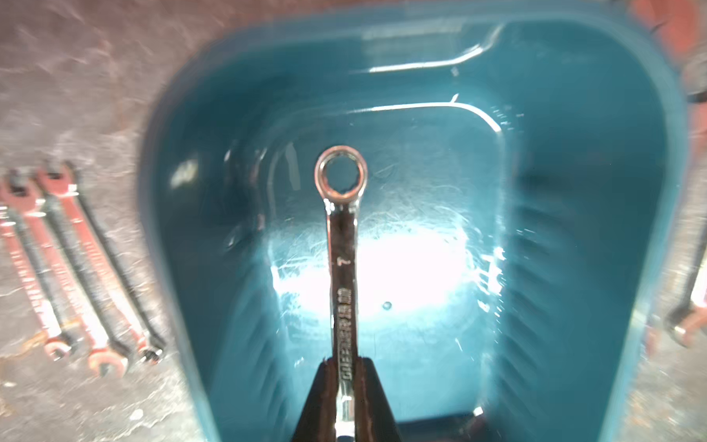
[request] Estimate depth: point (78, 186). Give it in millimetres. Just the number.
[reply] 135
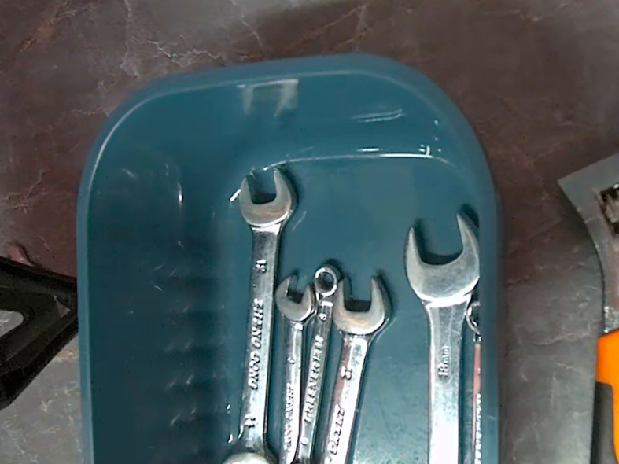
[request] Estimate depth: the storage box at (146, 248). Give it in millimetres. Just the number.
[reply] 253
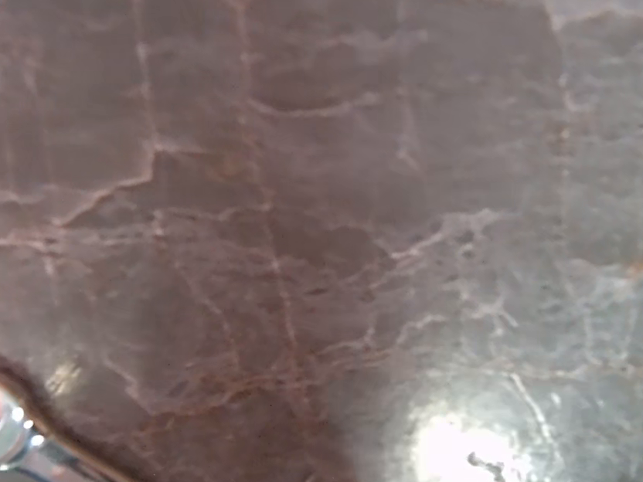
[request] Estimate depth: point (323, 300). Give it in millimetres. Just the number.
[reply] 85
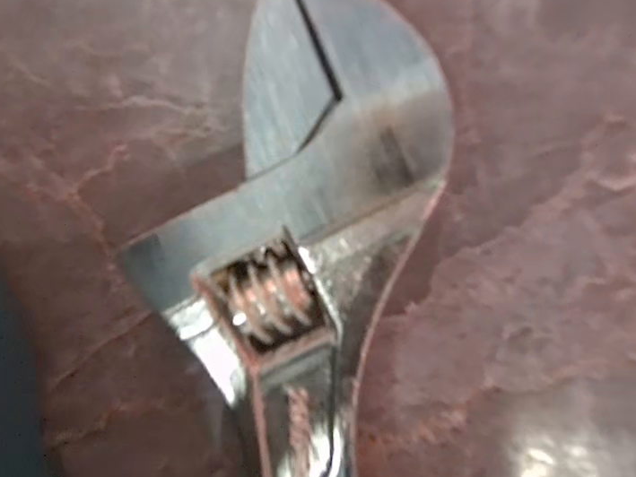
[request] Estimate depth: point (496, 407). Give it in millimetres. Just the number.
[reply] 107
